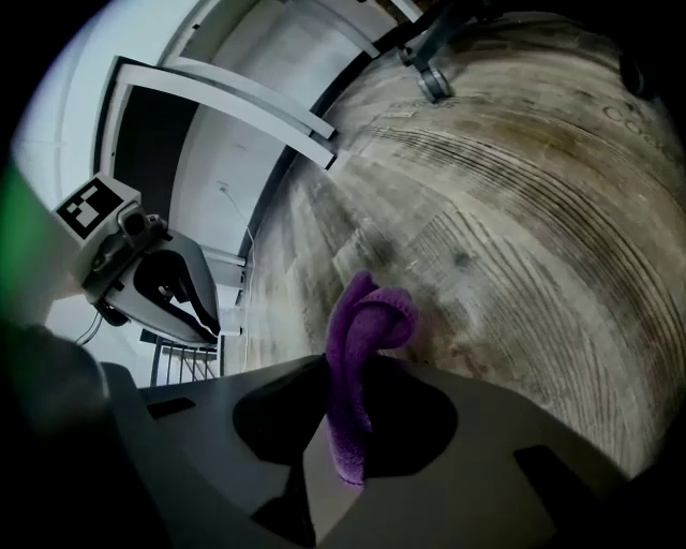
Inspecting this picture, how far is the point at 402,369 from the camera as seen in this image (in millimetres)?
71

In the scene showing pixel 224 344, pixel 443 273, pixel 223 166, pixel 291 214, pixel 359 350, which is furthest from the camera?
pixel 224 344

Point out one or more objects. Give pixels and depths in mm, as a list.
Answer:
- purple cloth [369, 321]: 94 mm

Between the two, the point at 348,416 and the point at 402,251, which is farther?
the point at 402,251

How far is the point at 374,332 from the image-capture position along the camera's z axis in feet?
0.302

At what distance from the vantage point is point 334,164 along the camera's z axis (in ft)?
1.410

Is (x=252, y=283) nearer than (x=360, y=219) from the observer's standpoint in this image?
No

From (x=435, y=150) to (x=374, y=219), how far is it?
14.3 centimetres

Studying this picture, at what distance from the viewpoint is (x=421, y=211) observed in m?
0.190

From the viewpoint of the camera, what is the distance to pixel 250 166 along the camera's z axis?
0.886m

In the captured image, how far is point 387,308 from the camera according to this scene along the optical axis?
9.5 centimetres

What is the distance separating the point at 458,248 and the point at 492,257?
0.118ft

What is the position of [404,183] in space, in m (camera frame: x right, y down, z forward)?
(0.089, -0.139, 0.221)

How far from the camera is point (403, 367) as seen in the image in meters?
0.073

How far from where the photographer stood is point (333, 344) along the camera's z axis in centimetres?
9.4

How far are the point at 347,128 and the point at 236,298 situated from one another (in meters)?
1.455

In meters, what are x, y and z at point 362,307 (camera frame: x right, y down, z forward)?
(0.010, 0.020, 0.100)

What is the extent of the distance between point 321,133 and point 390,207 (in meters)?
0.560
